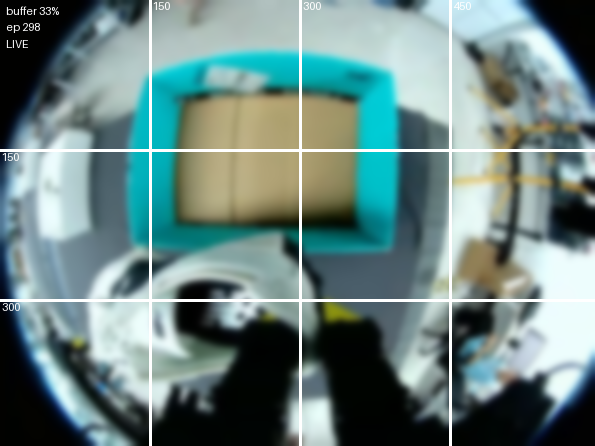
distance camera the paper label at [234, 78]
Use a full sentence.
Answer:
From where the picture was taken, the paper label at [234, 78] is about 243 millimetres away.
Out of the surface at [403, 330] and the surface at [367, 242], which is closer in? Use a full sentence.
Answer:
Between the surface at [403, 330] and the surface at [367, 242], the lens is nearest to the surface at [367, 242].
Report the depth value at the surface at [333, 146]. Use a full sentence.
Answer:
Relative to the camera, the surface at [333, 146] sits at a depth of 371 millimetres.
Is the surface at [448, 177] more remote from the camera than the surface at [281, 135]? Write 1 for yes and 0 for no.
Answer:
1
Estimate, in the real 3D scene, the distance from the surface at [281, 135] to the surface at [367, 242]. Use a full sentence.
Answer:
The distance separating the surface at [281, 135] and the surface at [367, 242] is roughly 261 millimetres.
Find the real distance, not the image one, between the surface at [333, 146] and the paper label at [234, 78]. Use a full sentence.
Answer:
From the surface at [333, 146] to the paper label at [234, 78] it is 236 millimetres.
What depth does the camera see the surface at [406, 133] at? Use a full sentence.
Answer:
The camera sees the surface at [406, 133] at a depth of 389 millimetres.
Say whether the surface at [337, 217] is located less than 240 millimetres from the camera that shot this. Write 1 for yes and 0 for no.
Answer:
0
